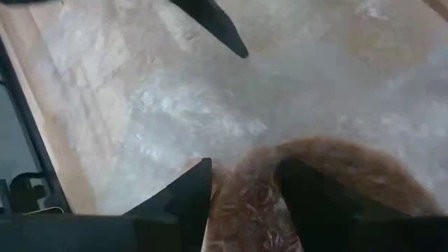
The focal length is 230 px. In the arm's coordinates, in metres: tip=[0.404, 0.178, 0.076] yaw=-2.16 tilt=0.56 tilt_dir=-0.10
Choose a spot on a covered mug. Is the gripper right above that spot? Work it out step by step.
Covered mug: at (336, 168)
Spot straight below the gripper: (265, 162)
Error right in the picture ≈ 0.053 m
Error up in the picture ≈ -0.003 m
Picture right, in the arm's axes = (cos(yaw), sin(yaw)) = (cos(-2.16), sin(-2.16)) = (-0.556, -0.831)
Picture up, in the arm's axes = (-sin(yaw), cos(yaw)) = (0.831, -0.556)
Move = error right × picture right + error up × picture up = 0.053 × (-0.556, -0.831) + (-0.003) × (0.831, -0.556) = (-0.032, -0.042) m
Goal = tip + move = (0.404, 0.178) + (-0.032, -0.042) = (0.372, 0.136) m
Length of the move = √((-0.032)² + (-0.042)²) = 0.053 m
Lined up (within 0.02 m)? 0.053 ≥ 0.02, so no
